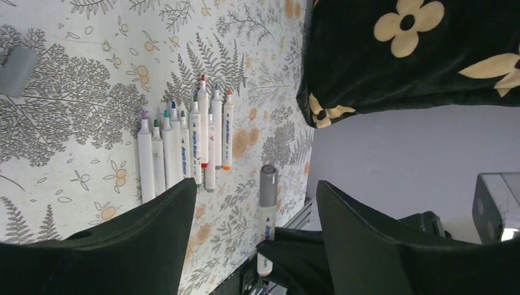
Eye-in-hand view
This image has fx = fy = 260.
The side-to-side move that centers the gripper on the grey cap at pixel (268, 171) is 0.7 cm to the right.
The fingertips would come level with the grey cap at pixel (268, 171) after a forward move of 1.9 cm.
